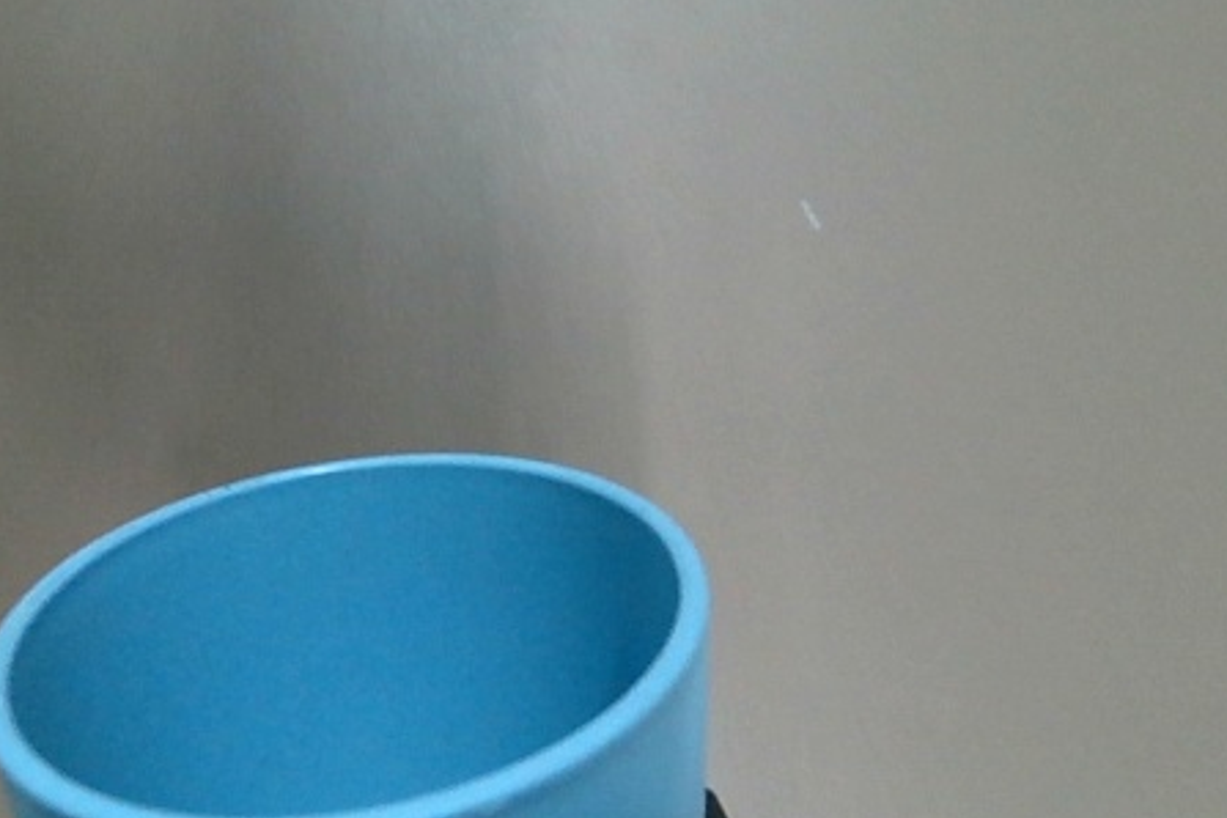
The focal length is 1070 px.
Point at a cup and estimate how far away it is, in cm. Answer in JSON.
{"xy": [344, 734], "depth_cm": 16.2}
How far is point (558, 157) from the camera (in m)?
0.251
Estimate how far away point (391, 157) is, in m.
0.250
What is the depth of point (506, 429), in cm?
24.6
